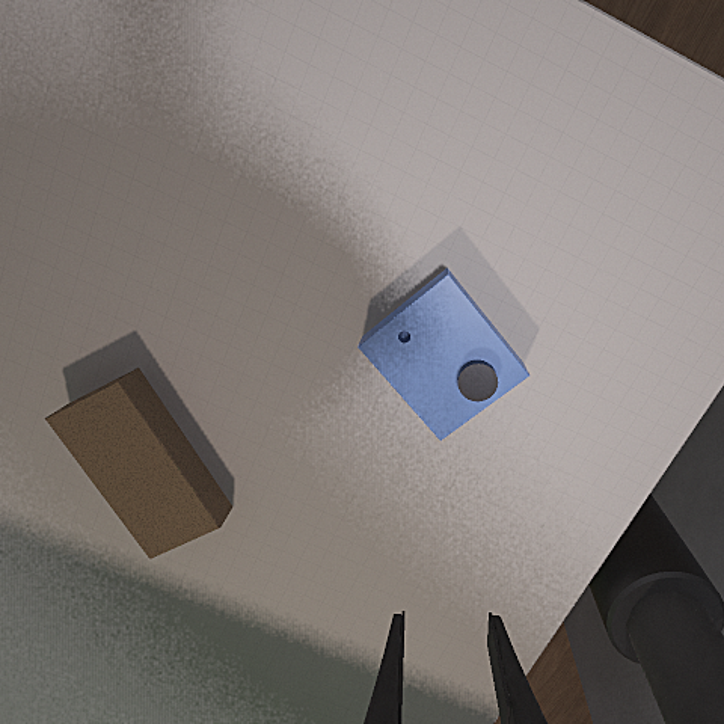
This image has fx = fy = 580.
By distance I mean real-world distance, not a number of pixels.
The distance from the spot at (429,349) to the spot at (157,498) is 0.22m.
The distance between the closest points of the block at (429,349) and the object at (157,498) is 0.15m.
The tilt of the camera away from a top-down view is 19°.
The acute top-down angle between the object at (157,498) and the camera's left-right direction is 62°.
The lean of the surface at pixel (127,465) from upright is 90°.
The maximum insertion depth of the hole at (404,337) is 0.01m.
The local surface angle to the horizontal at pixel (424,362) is 0°.
